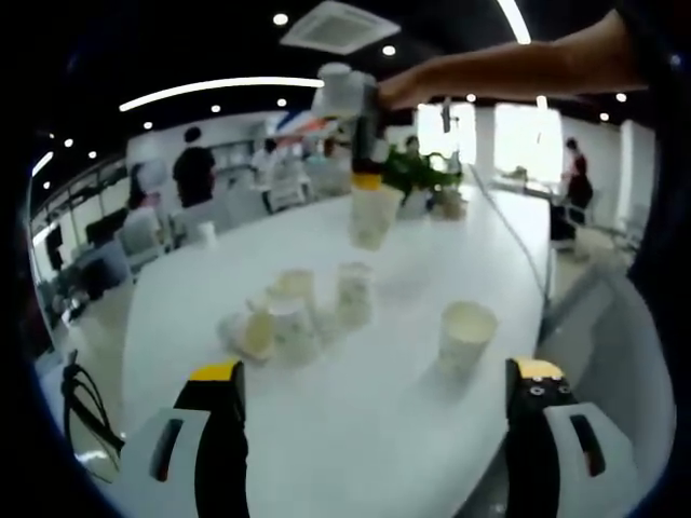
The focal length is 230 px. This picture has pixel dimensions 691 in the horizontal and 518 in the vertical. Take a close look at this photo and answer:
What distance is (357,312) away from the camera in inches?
15.14

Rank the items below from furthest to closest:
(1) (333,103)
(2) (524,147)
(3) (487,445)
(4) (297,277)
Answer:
(2) (524,147) → (4) (297,277) → (1) (333,103) → (3) (487,445)

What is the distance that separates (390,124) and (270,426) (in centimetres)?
41.1

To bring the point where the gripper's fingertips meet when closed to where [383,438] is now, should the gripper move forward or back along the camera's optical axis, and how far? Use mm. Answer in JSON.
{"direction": "forward", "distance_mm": 78}

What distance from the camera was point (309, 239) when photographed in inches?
30.92

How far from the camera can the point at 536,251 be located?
0.610 metres

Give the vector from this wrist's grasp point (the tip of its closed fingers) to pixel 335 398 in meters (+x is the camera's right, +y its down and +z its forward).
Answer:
(-0.035, 0.116, 0.131)

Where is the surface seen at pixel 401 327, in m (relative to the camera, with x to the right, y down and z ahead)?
(0.059, 0.102, 0.372)

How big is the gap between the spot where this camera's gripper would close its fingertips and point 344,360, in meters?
0.210

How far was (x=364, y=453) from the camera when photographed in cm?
18.6

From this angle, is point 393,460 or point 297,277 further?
point 297,277

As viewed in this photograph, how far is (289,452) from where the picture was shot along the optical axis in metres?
0.183

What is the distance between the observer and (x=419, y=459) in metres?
0.174

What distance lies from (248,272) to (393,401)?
0.510 metres

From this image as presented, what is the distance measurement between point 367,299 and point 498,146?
5528 millimetres

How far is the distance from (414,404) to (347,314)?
0.191 meters

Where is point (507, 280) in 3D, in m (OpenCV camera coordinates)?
(0.340, 0.034, 0.478)

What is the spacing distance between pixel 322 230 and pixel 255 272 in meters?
0.353

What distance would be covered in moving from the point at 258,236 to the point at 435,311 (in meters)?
0.752

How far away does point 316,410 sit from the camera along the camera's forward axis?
0.780ft

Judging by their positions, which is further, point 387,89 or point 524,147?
point 524,147

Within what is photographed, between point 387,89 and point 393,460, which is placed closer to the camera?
point 393,460

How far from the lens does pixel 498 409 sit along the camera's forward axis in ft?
0.692

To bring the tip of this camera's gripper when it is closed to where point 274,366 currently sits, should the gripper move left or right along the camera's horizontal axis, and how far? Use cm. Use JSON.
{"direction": "left", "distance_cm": 13.1}

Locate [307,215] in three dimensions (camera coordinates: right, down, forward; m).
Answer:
(-0.295, -0.254, 1.126)

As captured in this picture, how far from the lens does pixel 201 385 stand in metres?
0.070

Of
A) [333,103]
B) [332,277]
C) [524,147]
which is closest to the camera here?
[333,103]
